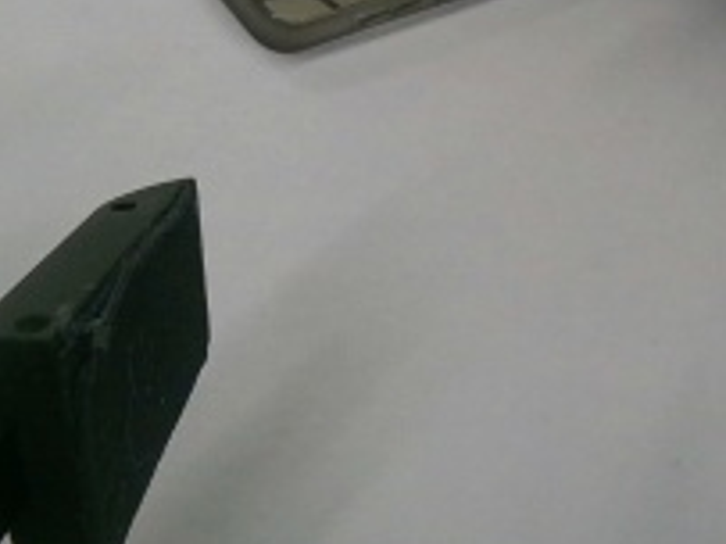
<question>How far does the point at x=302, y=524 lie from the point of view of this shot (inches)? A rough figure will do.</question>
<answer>6in</answer>
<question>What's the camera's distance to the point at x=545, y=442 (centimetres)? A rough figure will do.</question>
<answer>17cm</answer>
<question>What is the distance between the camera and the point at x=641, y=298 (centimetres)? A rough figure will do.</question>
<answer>20cm</answer>
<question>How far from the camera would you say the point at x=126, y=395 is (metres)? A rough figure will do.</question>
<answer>0.08m</answer>
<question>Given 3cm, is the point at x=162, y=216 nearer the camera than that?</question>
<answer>No</answer>
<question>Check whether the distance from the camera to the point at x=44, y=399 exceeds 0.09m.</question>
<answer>No</answer>
